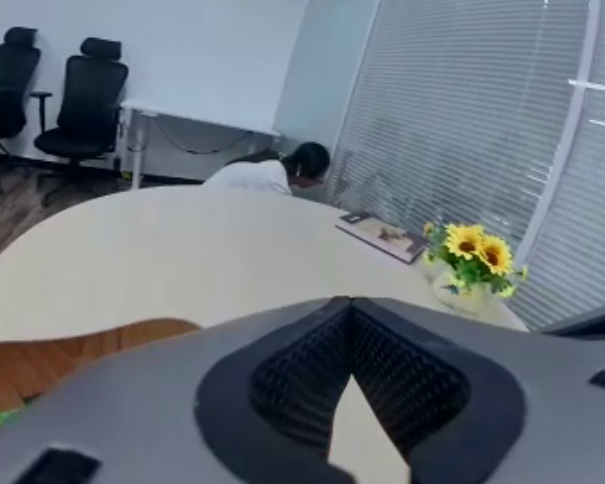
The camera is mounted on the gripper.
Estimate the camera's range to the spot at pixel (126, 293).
Roughly 37.2 cm
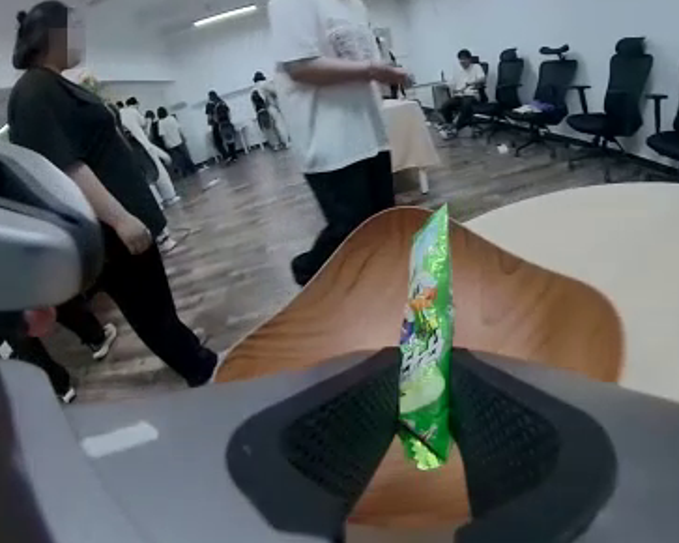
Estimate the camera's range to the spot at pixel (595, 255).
Roughly 24.3 cm
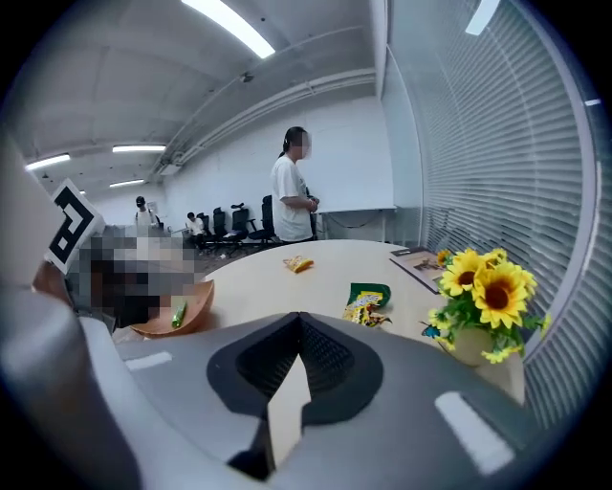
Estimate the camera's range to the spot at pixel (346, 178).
Roughly 218.8 cm
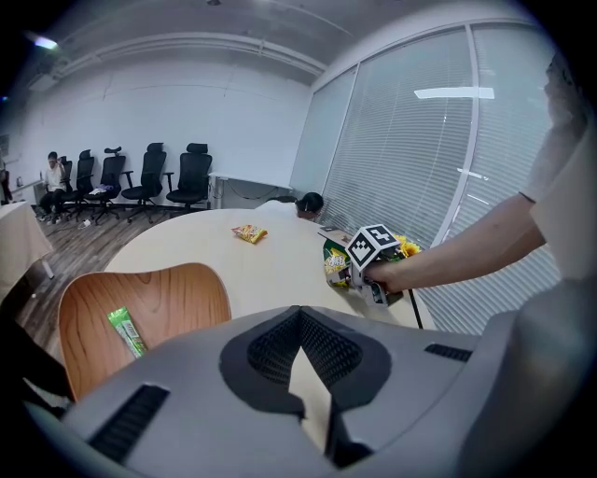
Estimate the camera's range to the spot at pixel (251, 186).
Roughly 208.9 cm
